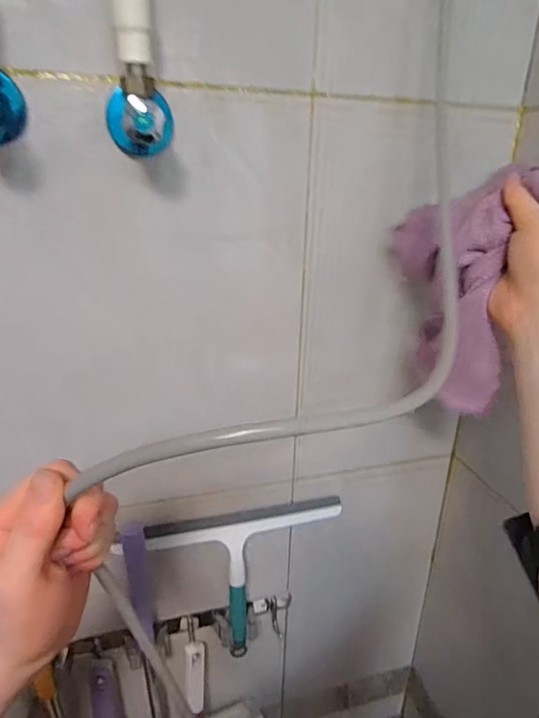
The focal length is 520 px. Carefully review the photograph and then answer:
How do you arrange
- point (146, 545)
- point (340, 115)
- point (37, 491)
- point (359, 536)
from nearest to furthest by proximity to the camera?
point (37, 491) → point (340, 115) → point (146, 545) → point (359, 536)

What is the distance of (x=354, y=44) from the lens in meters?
0.455

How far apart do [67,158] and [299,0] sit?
0.735ft

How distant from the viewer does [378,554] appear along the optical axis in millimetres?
683

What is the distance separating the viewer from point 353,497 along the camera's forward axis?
638mm

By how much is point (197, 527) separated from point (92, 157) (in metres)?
0.382

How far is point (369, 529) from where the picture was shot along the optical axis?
0.667 meters

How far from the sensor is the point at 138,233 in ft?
1.528

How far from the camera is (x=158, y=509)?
21.85 inches

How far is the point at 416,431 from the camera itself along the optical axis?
622 mm

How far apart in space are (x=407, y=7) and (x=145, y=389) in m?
0.411

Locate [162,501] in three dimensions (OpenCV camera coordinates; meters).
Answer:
(-0.115, 0.155, 0.558)

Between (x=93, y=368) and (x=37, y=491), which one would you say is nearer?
(x=37, y=491)

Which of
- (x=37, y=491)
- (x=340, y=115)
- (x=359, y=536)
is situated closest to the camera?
(x=37, y=491)

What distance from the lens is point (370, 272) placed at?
0.527 metres

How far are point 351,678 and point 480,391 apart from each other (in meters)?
0.578

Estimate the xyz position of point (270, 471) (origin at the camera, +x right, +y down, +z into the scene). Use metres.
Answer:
(0.001, 0.131, 0.598)

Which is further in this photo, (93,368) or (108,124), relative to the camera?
(93,368)

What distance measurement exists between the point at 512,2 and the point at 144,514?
604 millimetres

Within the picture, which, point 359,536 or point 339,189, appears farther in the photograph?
point 359,536

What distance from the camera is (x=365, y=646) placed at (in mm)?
753

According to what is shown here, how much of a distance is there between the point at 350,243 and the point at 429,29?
192 mm

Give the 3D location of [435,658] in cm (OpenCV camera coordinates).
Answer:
(24.6, 44.5, 74.0)
